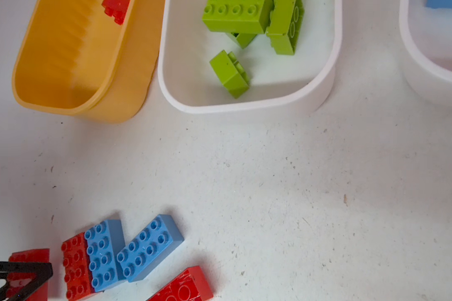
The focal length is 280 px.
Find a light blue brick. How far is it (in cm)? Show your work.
Position in the image: (153, 245)
Edge pixels: (136, 236), (160, 261)
Apparent size = √((160 - 136)² + (261 - 236)²) = 35 px
Physical size ≈ 3.4 cm
Distance from the camera = focal length × physical size / apparent size = 280 × 3.4 / 35 = 27.2 cm
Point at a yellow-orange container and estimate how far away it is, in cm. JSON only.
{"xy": [84, 69], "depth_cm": 39.0}
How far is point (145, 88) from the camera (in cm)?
33.3
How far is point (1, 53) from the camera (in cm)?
47.7
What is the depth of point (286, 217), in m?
0.257
